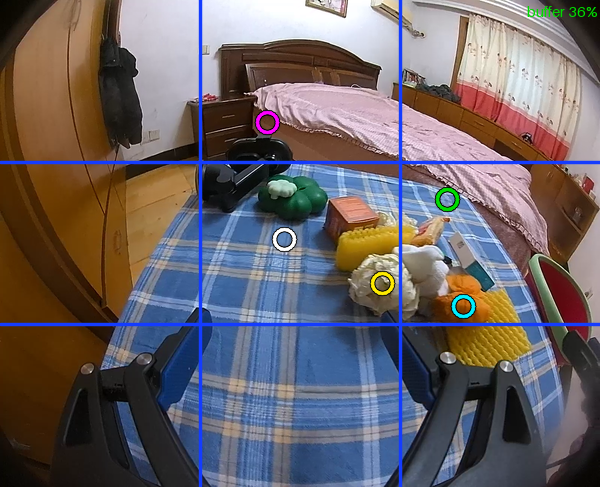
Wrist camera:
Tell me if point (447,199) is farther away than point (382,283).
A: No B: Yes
B
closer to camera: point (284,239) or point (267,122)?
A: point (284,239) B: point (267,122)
A
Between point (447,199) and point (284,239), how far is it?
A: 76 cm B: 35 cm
B
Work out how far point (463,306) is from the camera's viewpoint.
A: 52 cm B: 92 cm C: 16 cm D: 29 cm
C
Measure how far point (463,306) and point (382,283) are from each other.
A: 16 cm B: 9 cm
B
